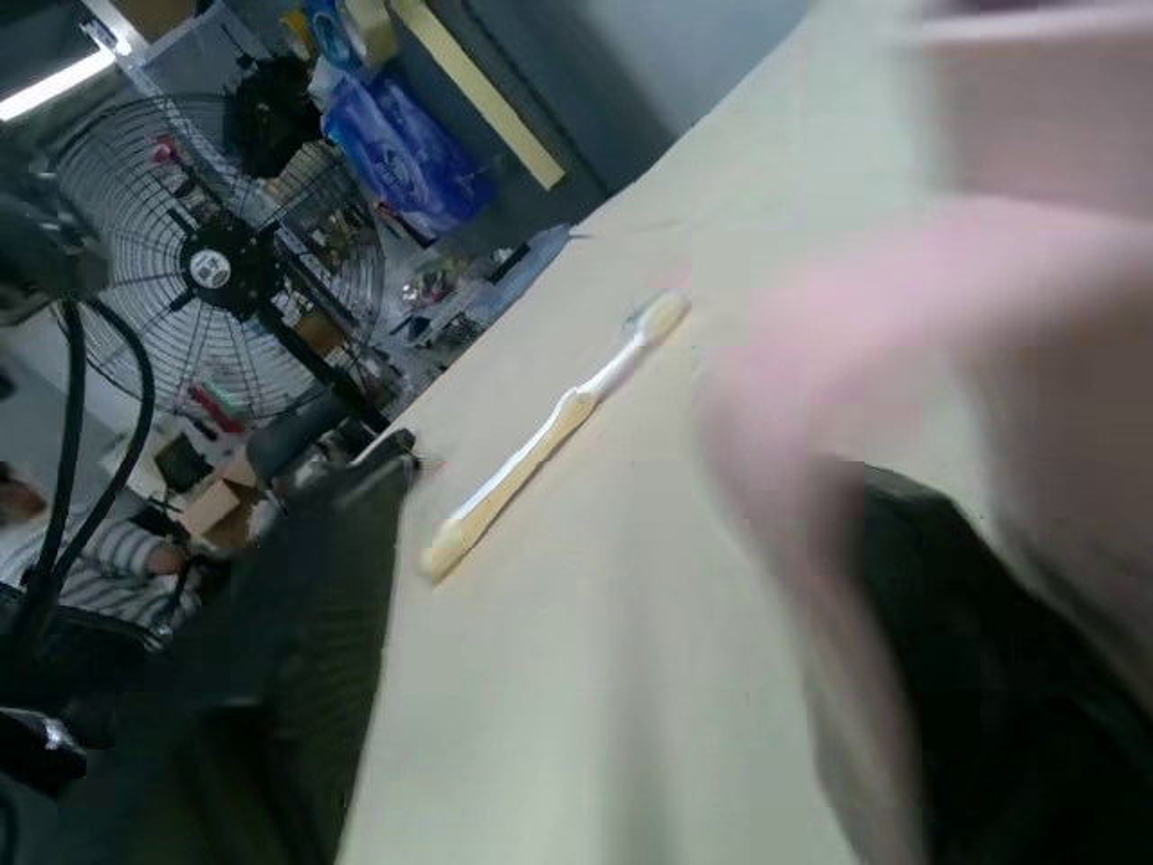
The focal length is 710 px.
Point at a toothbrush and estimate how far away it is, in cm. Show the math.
Position in the image: (550, 435)
Endpoints: (424, 571), (679, 294)
Span in the image = √((679 - 424)² + (571 - 294)²) = 377 px
Actual span ≈ 18.2 cm
Depth = focal length × actual span / span in the image = 710 × 18.2 / 377 = 34.3 cm
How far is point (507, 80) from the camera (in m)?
0.93
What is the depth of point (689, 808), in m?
0.15
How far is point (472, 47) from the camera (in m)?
0.92
